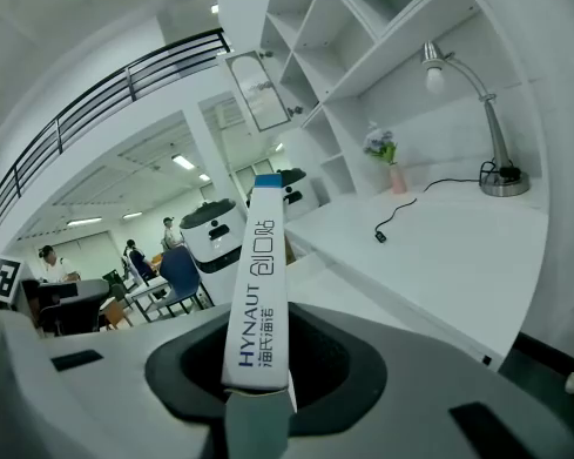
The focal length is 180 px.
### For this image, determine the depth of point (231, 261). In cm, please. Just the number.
133.2

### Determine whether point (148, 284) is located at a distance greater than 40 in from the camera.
yes

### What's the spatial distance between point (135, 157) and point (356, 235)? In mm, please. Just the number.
3623

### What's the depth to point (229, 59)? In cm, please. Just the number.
76.5

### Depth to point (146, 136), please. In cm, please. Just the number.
173.7

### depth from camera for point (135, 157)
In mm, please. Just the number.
2327

